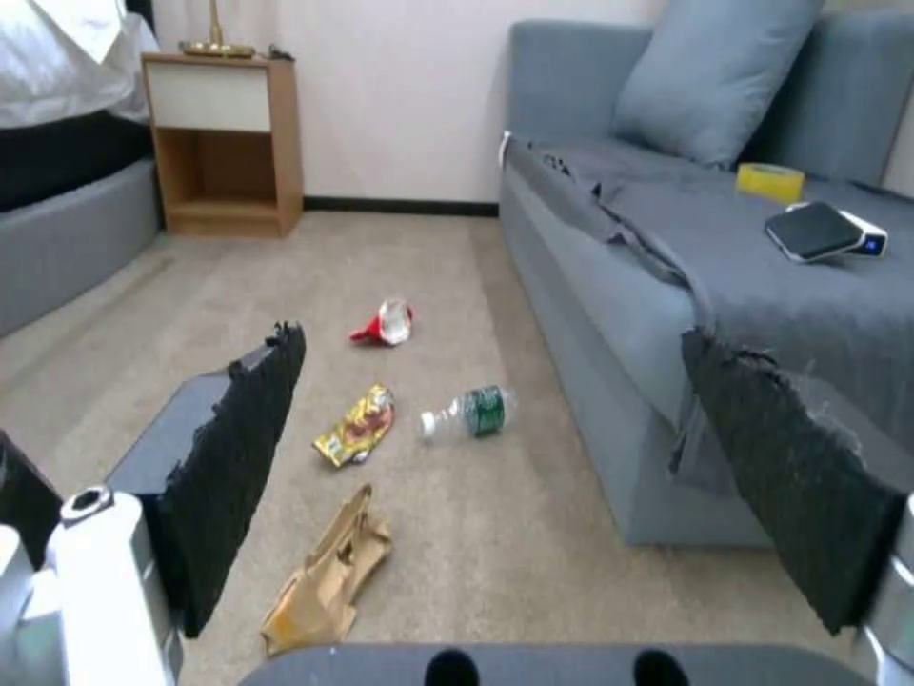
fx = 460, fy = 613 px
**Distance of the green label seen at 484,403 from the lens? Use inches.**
32 inches

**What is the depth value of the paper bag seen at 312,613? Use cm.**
53 centimeters

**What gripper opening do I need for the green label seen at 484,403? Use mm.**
70 millimeters

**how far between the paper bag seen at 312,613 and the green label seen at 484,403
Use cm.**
40 centimeters

